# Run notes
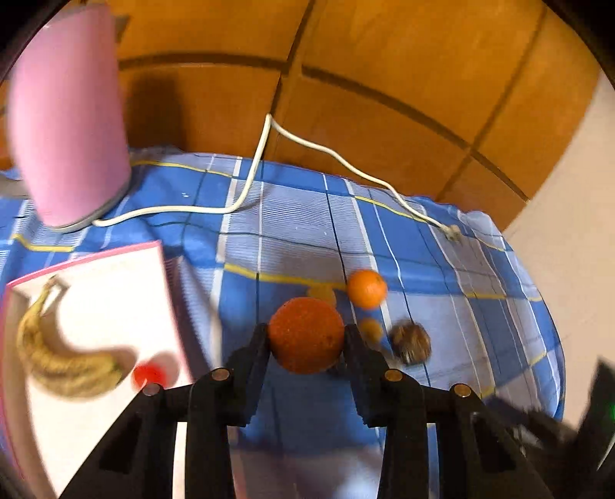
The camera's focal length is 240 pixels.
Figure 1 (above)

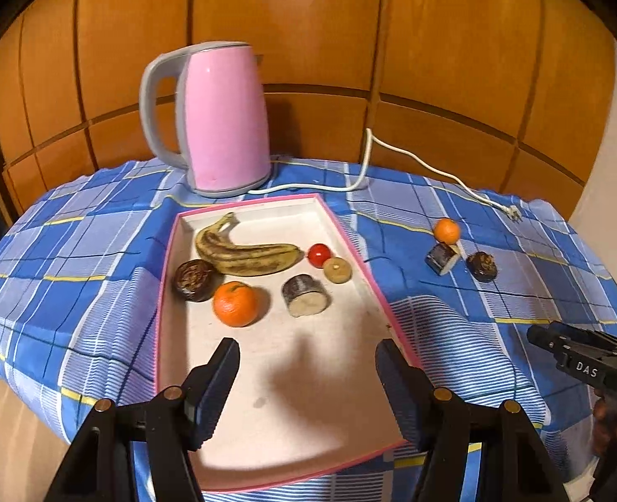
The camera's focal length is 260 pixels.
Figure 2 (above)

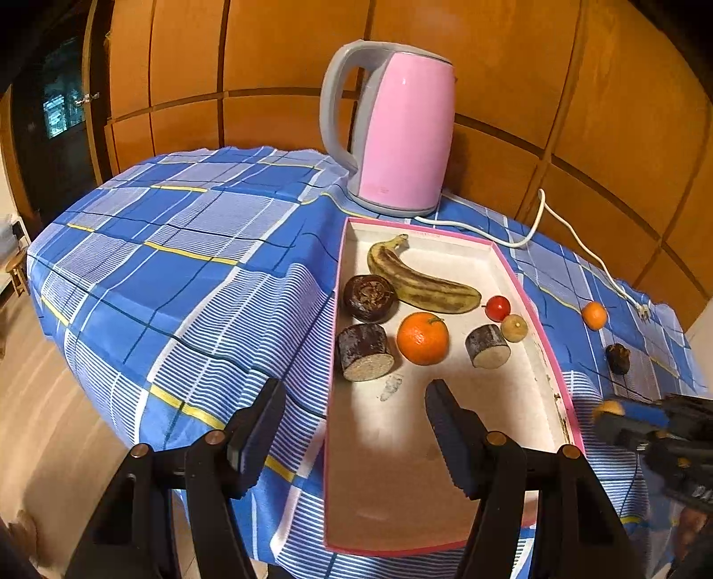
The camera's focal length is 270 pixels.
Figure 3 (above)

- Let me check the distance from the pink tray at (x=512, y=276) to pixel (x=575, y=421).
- 17 cm
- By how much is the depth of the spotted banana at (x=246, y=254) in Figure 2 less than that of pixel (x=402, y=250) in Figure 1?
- 6 cm
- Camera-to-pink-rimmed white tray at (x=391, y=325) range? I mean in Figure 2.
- 19 cm
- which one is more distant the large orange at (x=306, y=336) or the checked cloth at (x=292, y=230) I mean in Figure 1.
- The checked cloth
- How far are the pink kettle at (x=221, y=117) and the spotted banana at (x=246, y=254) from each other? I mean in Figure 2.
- 20 cm
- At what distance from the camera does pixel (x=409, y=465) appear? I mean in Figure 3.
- 15 cm
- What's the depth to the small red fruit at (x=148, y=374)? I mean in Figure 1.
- 11 cm
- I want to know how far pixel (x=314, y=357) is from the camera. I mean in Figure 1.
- 10 cm
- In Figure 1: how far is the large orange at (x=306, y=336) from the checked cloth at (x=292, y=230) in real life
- 18 cm
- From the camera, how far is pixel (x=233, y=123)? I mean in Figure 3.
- 53 cm
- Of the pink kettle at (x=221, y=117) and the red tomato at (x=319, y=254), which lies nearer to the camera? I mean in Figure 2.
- The red tomato
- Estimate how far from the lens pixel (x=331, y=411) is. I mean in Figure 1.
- 16 cm
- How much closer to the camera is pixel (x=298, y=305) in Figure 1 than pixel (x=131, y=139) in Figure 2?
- 40 cm
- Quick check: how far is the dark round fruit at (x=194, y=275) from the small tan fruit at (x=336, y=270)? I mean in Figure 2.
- 13 cm
